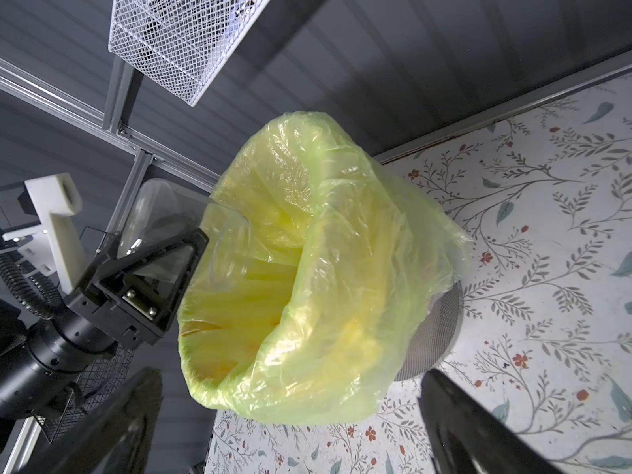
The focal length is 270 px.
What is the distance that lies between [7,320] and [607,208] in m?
0.563

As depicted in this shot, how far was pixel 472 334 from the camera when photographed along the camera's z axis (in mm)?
353

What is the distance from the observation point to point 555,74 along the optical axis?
14.87 inches

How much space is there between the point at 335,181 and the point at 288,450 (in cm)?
50.8

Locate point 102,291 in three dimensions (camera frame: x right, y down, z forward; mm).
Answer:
(-155, 37, 180)

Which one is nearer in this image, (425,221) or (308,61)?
(425,221)

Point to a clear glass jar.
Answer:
[159,221]

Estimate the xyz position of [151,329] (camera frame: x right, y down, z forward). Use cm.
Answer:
(-12.3, 6.4, 18.7)

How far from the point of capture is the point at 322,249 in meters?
0.166

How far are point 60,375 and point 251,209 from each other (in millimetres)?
241

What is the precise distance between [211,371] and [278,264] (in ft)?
0.577

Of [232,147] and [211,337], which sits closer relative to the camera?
[211,337]

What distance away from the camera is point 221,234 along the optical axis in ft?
0.782

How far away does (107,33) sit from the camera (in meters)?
0.404

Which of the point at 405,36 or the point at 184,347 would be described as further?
the point at 405,36

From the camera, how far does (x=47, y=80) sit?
51.9 cm

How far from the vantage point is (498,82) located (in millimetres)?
395

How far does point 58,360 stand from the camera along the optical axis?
0.620ft
